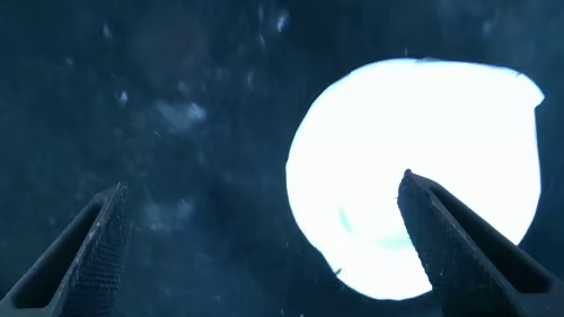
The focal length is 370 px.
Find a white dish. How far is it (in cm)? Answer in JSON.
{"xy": [446, 147], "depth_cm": 15.1}
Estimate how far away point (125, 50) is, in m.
0.163
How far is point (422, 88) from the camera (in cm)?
14.6
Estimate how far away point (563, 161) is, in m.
0.184
